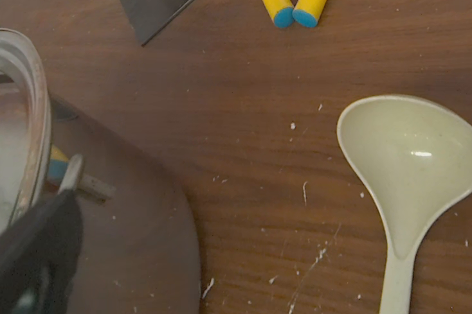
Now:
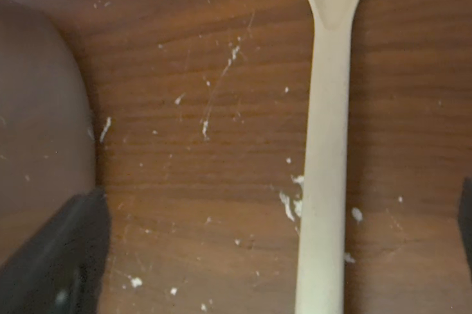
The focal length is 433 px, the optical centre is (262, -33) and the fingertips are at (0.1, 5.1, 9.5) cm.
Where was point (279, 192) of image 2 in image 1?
out of view
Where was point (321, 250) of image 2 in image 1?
out of view
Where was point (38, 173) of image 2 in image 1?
[145, 307]
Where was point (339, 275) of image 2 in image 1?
out of view
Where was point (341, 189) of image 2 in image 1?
out of view
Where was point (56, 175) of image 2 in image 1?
out of view
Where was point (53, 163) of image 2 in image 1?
[158, 302]
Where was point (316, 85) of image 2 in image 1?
[385, 301]
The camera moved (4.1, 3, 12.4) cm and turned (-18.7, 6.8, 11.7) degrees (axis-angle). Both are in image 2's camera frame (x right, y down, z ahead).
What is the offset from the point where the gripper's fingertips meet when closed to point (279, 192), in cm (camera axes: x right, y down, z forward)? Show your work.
Same point in image 1: out of view, so can't triangulate
Depth ≈ 18.3 cm
Right of the camera ≈ 0.7 cm
Down from the camera ≈ 8.9 cm
Offset = (right, down, depth) - fingertips = (0.7, 8.9, 18.3) - (0.1, 5.1, 9.5) = (0.6, 3.8, 8.8) cm
Would closing now pinch that exact spot? no
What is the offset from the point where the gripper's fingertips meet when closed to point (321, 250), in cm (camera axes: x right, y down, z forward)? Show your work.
Same point in image 1: out of view, so can't triangulate
Depth ≈ 15.7 cm
Right of the camera ≈ 2.1 cm
Down from the camera ≈ 9.6 cm
Offset = (right, down, depth) - fingertips = (2.1, 9.6, 15.7) - (0.1, 5.1, 9.5) = (2.0, 4.5, 6.2) cm
Would closing now pinch that exact spot? no
